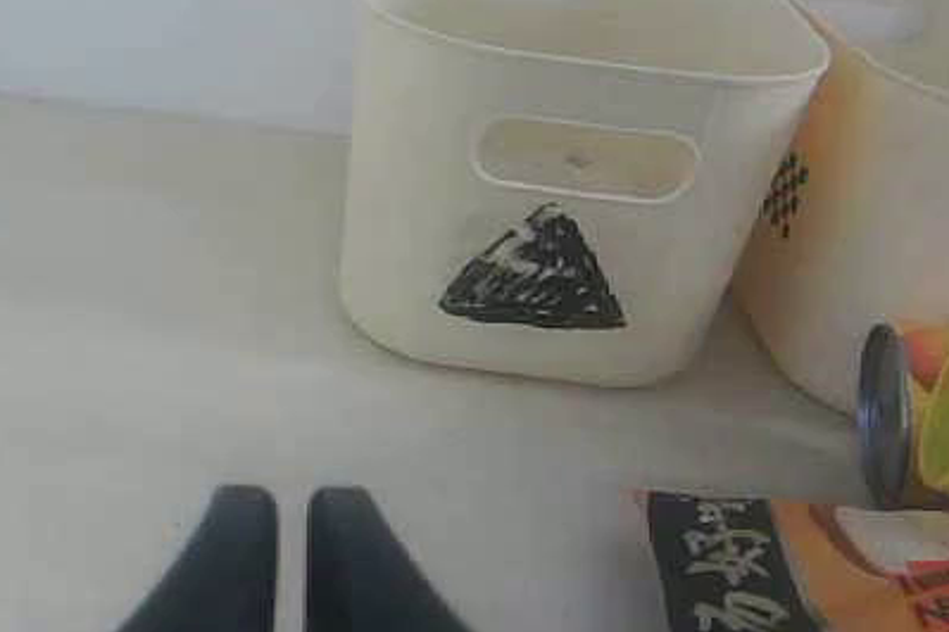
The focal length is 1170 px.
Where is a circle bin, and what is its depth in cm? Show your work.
Location: (586, 79)
Edge pixels: (356, 116), (771, 168)
Apparent size = √((771 - 356)² + (168 - 116)²) = 418 px
True size ≈ 15.0 cm
Distance from the camera = focal length · true size / apparent size = 1170 · 15.0 / 418 = 42.0 cm
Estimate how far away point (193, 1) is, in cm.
63.8
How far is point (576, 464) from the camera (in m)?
0.44
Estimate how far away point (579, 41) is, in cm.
63.3
